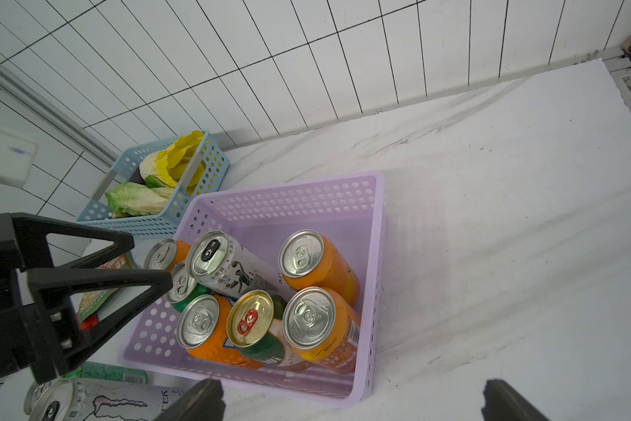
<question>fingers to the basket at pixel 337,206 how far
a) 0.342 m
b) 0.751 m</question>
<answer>a) 0.342 m</answer>
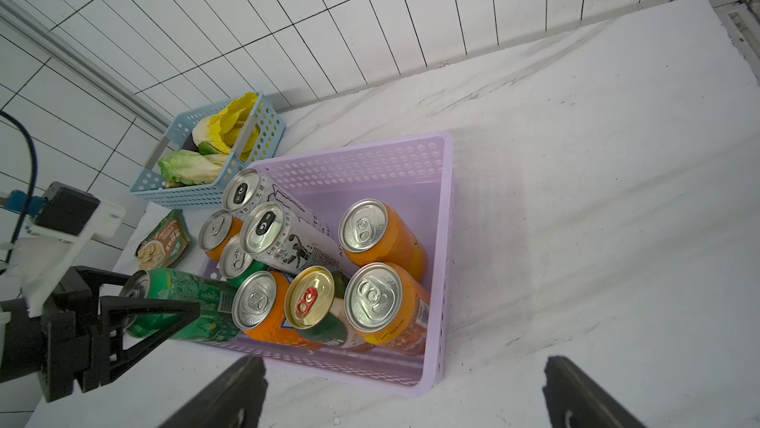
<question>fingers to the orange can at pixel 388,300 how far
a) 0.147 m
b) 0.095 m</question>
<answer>a) 0.147 m</answer>
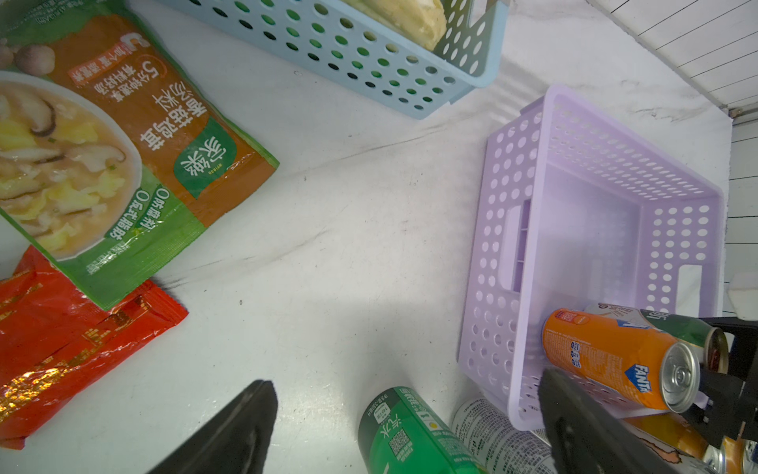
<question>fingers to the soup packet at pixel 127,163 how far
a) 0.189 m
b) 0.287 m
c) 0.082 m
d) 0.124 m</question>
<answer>a) 0.189 m</answer>
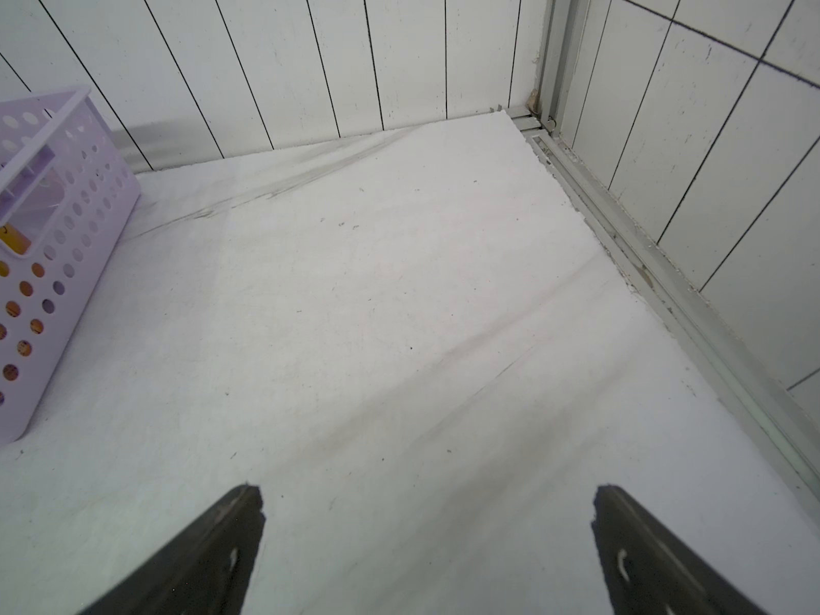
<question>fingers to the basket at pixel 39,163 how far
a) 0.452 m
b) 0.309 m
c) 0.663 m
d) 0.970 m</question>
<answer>b) 0.309 m</answer>
